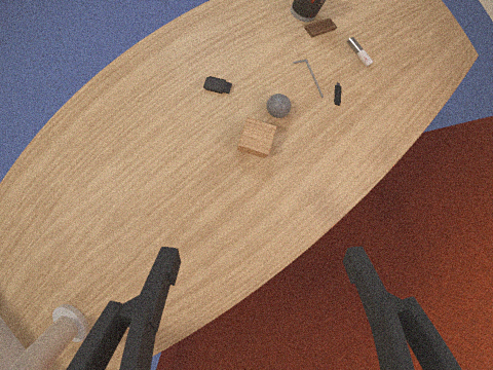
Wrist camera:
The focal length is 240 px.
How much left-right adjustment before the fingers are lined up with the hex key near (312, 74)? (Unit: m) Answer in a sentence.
To be in line with the hex key near (312, 74), the fingertips should slide 0.11 m to the right.

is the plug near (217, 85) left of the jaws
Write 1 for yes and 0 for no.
1

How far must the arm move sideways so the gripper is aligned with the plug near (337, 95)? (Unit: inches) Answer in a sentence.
In the left-right direction, the plug near (337, 95) is displaced from the claw by 6 in to the right.

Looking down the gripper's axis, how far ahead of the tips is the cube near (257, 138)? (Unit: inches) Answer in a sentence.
To be level with the cube near (257, 138), the gripper must still advance 10 in.

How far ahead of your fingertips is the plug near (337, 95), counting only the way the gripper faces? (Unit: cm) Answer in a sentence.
The fingertips would draw even with the plug near (337, 95) after a forward move of 35 cm.

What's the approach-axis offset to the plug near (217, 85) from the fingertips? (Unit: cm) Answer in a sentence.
The approach-axis offset between the TCP and the plug near (217, 85) is 32 cm.

